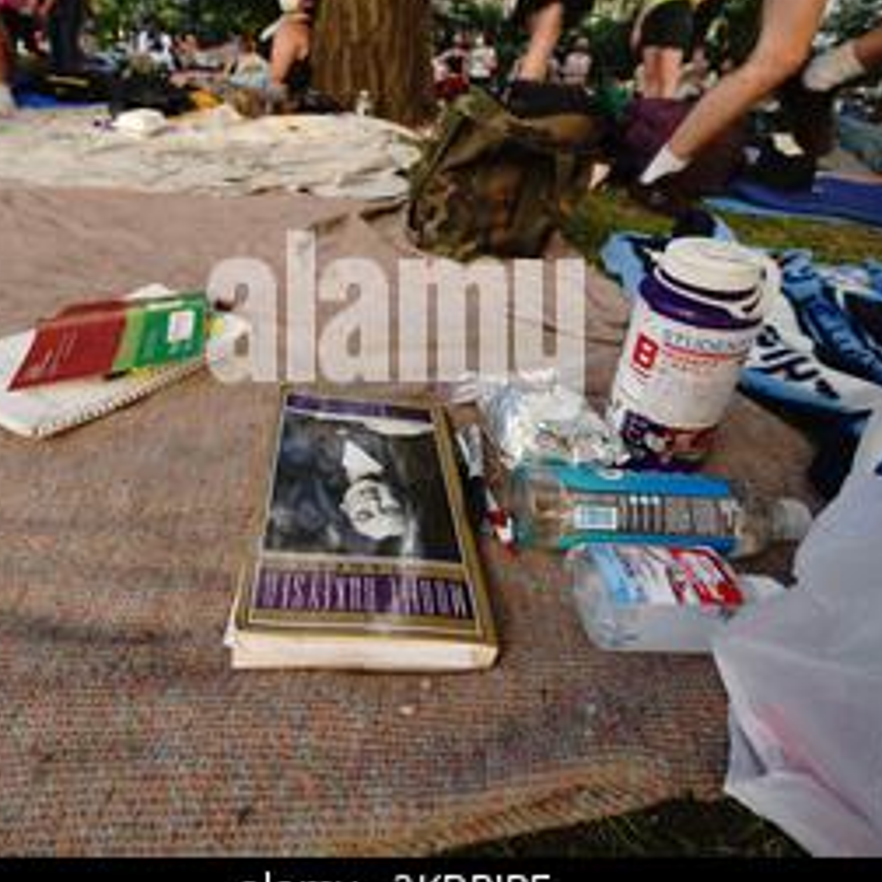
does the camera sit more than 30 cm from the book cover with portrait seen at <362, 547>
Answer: yes
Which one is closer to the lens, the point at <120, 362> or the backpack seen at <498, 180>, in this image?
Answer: the point at <120, 362>
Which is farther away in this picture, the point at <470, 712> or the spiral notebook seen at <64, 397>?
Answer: the spiral notebook seen at <64, 397>
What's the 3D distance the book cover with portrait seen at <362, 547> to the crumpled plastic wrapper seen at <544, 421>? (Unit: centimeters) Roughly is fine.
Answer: about 18 cm
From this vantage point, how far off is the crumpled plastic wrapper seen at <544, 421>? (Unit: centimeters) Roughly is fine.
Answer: about 57 cm
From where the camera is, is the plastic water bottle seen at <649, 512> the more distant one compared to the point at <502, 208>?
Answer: no
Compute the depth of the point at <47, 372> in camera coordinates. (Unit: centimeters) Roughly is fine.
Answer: about 60 cm
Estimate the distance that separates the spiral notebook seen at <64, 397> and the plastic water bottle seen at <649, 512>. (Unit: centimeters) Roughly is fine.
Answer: about 46 cm
